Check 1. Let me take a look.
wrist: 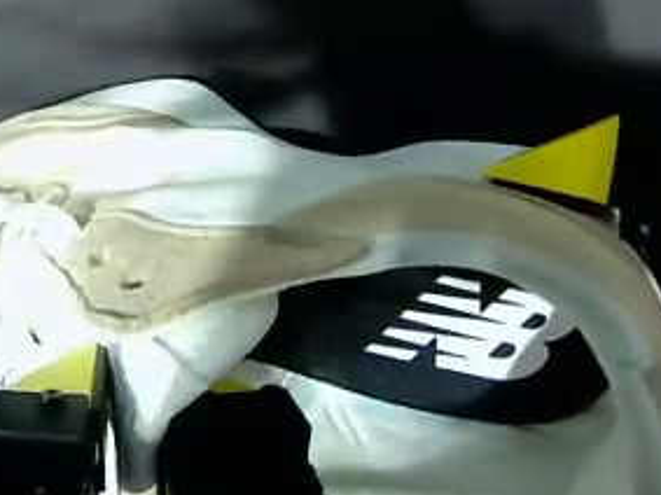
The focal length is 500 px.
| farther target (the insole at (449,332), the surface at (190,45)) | The surface at (190,45) |
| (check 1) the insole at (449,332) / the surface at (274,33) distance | 112mm |
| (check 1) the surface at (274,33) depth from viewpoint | 158mm |
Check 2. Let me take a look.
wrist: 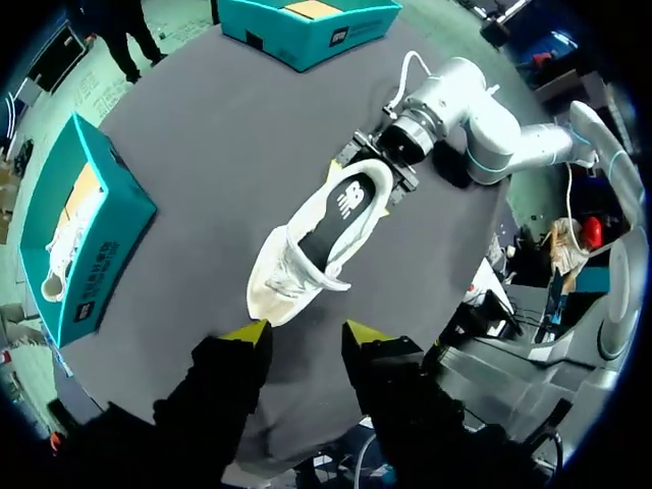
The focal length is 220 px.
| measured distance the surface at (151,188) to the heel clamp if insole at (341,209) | 353mm |
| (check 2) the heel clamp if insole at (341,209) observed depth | 324mm |
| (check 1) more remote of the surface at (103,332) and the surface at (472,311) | The surface at (472,311) |
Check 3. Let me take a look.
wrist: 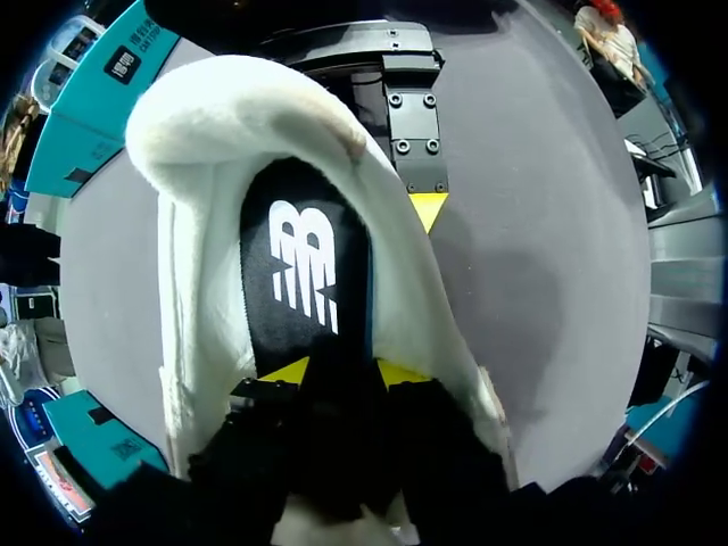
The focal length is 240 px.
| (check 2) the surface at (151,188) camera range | 307mm |
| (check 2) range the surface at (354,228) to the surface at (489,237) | 411mm |
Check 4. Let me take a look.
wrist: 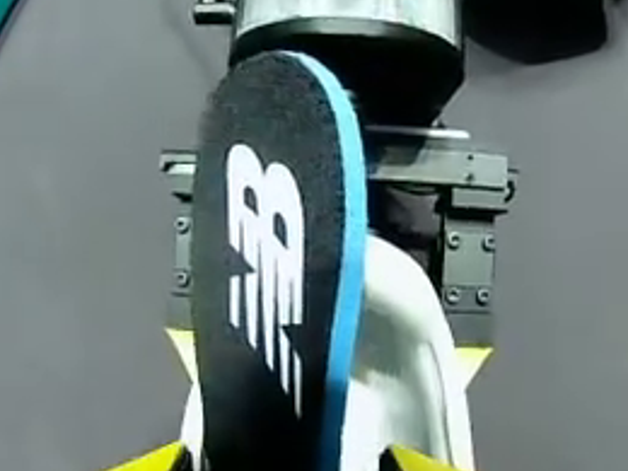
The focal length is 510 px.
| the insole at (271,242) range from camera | 110mm |
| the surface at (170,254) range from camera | 247mm |
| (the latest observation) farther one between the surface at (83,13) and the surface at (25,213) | The surface at (83,13) |
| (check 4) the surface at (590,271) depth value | 243mm |
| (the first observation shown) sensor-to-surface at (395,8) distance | 148mm |
